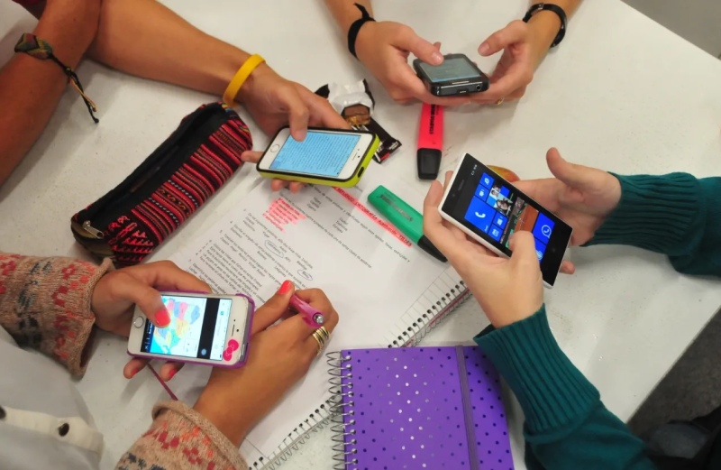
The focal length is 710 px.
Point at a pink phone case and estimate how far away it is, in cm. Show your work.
Location: (244, 338)
Edge pixels: (128, 354), (252, 323)
Apparent span = √((252 - 128)² + (354 - 323)²) = 128 px
Physical span ≈ 11.9 cm
Distance = focal length · physical span / apparent span = 710 · 11.9 / 128 = 66.0 cm
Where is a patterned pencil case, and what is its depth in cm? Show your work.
Location: (164, 188)
Edge pixels: (92, 253), (240, 119)
Apparent span = √((240 - 92)² + (253 - 119)²) = 200 px
Physical span ≈ 20.7 cm
Distance = focal length · physical span / apparent span = 710 · 20.7 / 200 = 73.5 cm
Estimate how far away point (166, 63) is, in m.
0.819
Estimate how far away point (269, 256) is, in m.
0.738
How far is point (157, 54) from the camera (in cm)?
81.8
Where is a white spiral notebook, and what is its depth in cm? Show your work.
Location: (333, 265)
Edge pixels: (241, 449), (400, 181)
Apparent span = √((400 - 241)² + (449 - 181)²) = 312 px
Physical span ≈ 31.9 cm
Distance = focal length · physical span / apparent span = 710 · 31.9 / 312 = 72.6 cm
